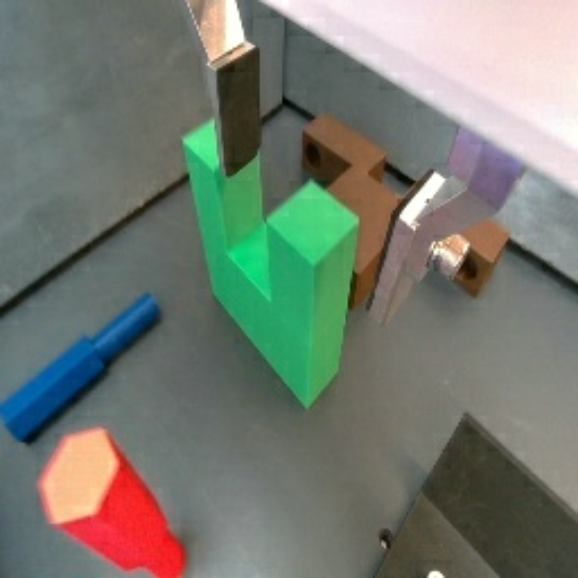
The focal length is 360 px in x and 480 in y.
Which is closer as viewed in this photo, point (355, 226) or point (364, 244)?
point (355, 226)

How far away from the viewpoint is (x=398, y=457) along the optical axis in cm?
20.6

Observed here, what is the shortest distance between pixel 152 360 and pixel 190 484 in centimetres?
7.3

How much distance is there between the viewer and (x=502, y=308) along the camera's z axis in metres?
0.256

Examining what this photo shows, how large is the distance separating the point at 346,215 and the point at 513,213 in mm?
197

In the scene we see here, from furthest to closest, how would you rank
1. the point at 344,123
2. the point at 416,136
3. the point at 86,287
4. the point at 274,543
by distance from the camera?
1. the point at 344,123
2. the point at 416,136
3. the point at 86,287
4. the point at 274,543

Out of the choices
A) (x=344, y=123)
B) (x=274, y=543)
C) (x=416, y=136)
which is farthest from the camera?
(x=344, y=123)

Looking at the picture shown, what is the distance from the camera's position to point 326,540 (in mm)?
186

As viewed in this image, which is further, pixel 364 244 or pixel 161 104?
pixel 161 104

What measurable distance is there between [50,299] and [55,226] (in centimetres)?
4.3

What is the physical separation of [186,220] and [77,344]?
122mm

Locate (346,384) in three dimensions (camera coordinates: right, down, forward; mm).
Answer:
(42, 46, 230)

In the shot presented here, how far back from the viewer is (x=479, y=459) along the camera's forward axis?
6.84 inches

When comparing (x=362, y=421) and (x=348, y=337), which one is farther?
(x=348, y=337)

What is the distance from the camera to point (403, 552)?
0.579ft

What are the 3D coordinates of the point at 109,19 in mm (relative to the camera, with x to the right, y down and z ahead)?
(-146, -173, 297)

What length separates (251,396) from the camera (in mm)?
228

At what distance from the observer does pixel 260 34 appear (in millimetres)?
349

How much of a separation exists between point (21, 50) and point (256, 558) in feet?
1.026

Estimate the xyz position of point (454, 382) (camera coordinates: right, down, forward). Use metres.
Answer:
(0.112, 0.044, 0.229)

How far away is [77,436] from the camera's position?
112 millimetres

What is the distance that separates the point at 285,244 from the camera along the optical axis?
0.157m

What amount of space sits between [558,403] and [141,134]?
35.0 cm
